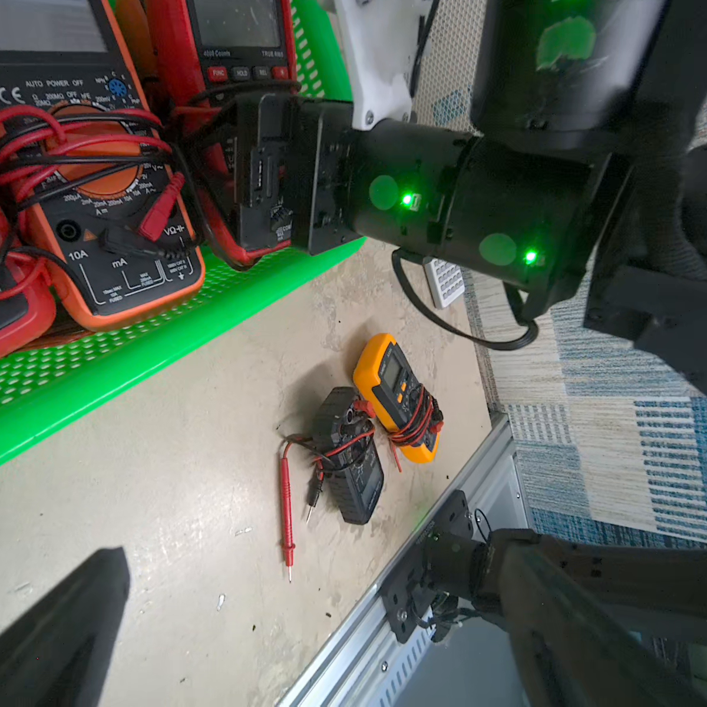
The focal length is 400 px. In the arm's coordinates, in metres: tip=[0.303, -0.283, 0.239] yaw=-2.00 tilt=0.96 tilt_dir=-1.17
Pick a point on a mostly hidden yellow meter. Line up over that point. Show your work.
Mostly hidden yellow meter: at (400, 399)
Where the gripper would land: (78, 475)
Offset right in the picture: about 0.285 m
Offset up in the picture: about 0.053 m
Picture right, in the arm's axes = (cos(yaw), sin(yaw)) = (cos(-2.00), sin(-2.00)) = (-0.416, -0.909)
Picture up, in the arm's axes = (-sin(yaw), cos(yaw)) = (0.909, -0.416)
Move = offset right * picture right + offset up * picture up = 0.285 * (-0.416, -0.909) + 0.053 * (0.909, -0.416) = (-0.070, -0.281) m
Goal = tip + move = (0.303, -0.283) + (-0.070, -0.281) = (0.233, -0.564) m
Length of the move = sqrt((-0.070)^2 + (-0.281)^2) = 0.290 m
Lined up before the move (within 0.02 m)? 0.290 >= 0.02, so no
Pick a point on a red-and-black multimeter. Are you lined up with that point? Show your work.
Red-and-black multimeter: at (27, 52)
Where the gripper would land: (78, 475)
Offset right in the picture: about -0.059 m
Offset up in the picture: about 0.185 m
Picture right, in the arm's axes = (cos(yaw), sin(yaw)) = (cos(-2.00), sin(-2.00)) = (-0.416, -0.909)
Picture up, in the arm's axes = (-sin(yaw), cos(yaw)) = (0.909, -0.416)
Move = offset right * picture right + offset up * picture up = -0.059 * (-0.416, -0.909) + 0.185 * (0.909, -0.416) = (0.193, -0.023) m
Goal = tip + move = (0.303, -0.283) + (0.193, -0.023) = (0.496, -0.306) m
Length of the move = sqrt(0.193^2 + (-0.023)^2) = 0.194 m
Lined up (within 0.02 m)? 0.194 >= 0.02, so no
